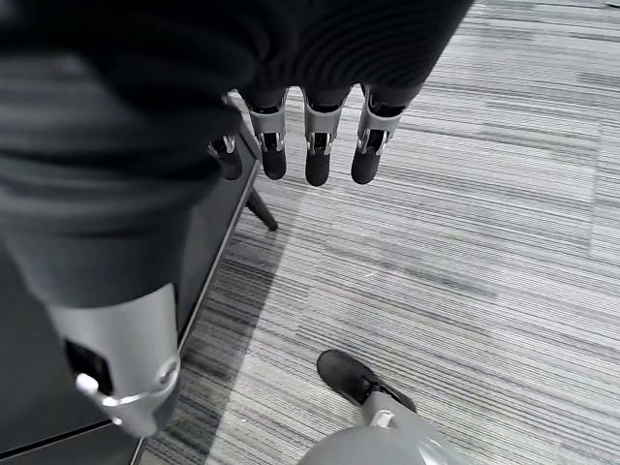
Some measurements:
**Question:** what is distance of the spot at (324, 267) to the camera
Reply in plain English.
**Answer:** About 64.5 cm from the camera.

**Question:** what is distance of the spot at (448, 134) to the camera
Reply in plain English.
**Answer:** About 67.6 cm from the camera.

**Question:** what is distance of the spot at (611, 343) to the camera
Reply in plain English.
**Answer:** About 49.6 cm from the camera.

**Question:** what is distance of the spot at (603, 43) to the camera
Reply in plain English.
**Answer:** About 66.2 cm from the camera.

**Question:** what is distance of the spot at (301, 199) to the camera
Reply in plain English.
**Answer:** About 70.9 cm from the camera.

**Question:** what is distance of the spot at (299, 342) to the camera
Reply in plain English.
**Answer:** About 61.0 cm from the camera.

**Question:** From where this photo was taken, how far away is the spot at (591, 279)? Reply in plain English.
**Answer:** Roughly 53.6 cm.

